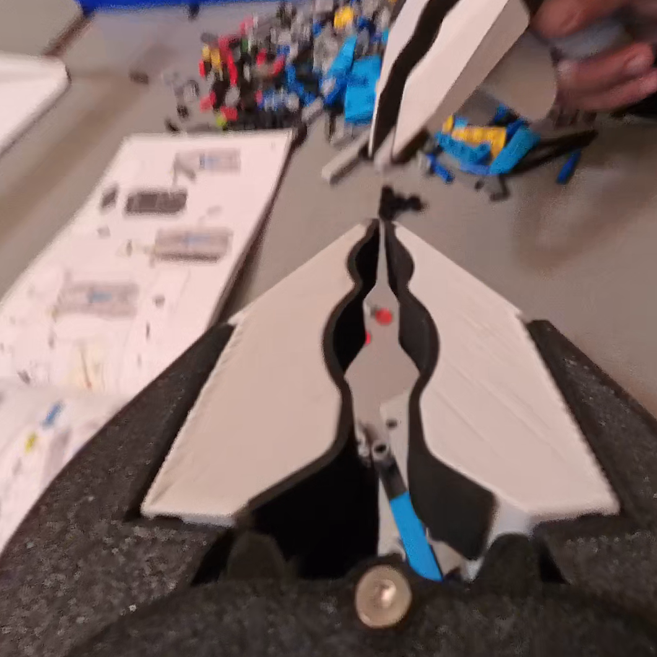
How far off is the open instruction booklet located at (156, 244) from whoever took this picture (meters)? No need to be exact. 0.30 m.
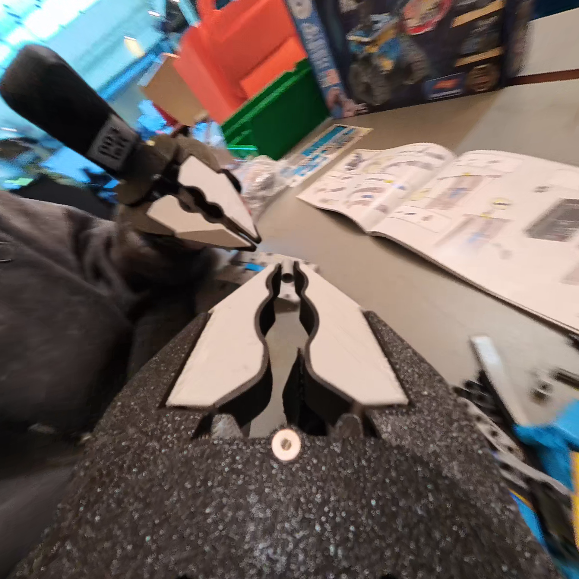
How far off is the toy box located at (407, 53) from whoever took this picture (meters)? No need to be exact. 0.35 m.
